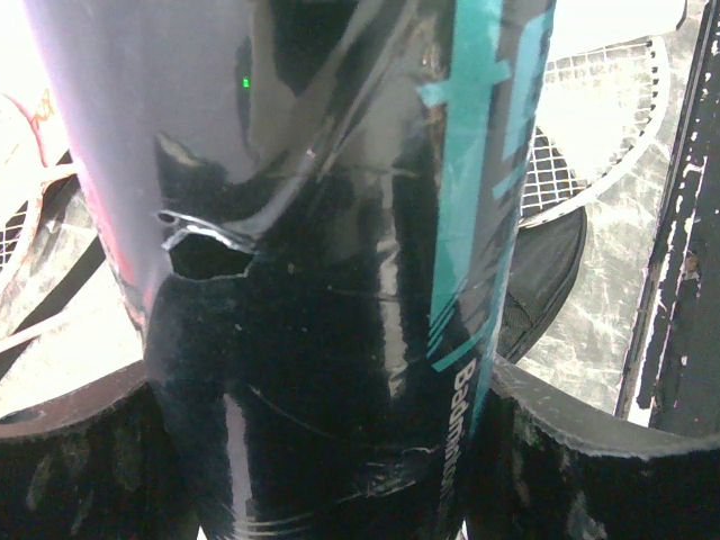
Q1. Estimate how far from the lens the spot at pixel (536,380) is. Roughly is fine.
A1. The camera is 0.10 m from the spot at pixel (536,380).

Q2. Between the spot at pixel (304,276) and the spot at pixel (35,207), which is further from where the shot was taken?
A2. The spot at pixel (35,207).

Q3. When you look at this photo, can you tell me which of the two, the spot at pixel (519,131) or the spot at pixel (452,478), is positioned farther away from the camera that took it?
A3. The spot at pixel (452,478).

Q4. Guess how far the spot at pixel (105,161) is from the lens. Roughly is fine.
A4. It's about 0.06 m away.

Q5. Give the 3D distance separating the spot at pixel (452,478) and the spot at pixel (35,207). Roughly is fine.
A5. It comes to 0.37 m.

Q6. How far is the spot at pixel (205,262) from where the picture was taken? Roughly is fine.
A6. The camera is 0.06 m from the spot at pixel (205,262).

Q7. Distance of the spot at pixel (519,131) relative to the spot at pixel (536,380)? Roughly is fine.
A7. It comes to 0.05 m.

Q8. Say how far the spot at pixel (205,262) is from the spot at pixel (105,161). Roughly is fine.
A8. About 0.02 m.

